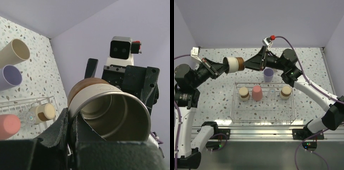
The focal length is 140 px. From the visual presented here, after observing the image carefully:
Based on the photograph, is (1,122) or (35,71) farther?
(35,71)

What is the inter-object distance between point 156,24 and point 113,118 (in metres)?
0.813

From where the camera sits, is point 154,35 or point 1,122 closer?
point 1,122

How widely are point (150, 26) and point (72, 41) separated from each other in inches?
19.96

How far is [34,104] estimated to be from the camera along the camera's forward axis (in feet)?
2.167

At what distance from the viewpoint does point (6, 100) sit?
0.532m

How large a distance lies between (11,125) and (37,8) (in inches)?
24.15

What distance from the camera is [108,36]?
89.9 centimetres

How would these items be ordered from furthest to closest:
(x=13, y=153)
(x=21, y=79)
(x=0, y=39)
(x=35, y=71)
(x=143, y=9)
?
(x=143, y=9) → (x=35, y=71) → (x=0, y=39) → (x=21, y=79) → (x=13, y=153)

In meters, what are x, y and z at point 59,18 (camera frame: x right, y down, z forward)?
(-0.154, -0.409, 0.853)

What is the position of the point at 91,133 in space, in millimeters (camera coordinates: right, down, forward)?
(3, 28, 80)

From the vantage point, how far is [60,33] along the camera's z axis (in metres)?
1.021

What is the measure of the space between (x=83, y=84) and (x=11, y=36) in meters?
0.664

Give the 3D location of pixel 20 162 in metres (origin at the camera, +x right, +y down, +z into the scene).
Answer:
(-0.014, 0.017, 0.029)

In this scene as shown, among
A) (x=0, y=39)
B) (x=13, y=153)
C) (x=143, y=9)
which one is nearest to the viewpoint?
(x=13, y=153)

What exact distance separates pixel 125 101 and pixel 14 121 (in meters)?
0.321

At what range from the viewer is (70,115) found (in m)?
0.119

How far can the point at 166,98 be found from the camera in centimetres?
77.3

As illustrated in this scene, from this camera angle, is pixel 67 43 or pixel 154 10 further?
pixel 67 43

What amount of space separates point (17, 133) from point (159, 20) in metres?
0.910

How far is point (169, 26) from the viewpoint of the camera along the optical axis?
0.766m

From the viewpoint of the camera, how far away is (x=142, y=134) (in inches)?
5.39

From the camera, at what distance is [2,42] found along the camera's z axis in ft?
1.991
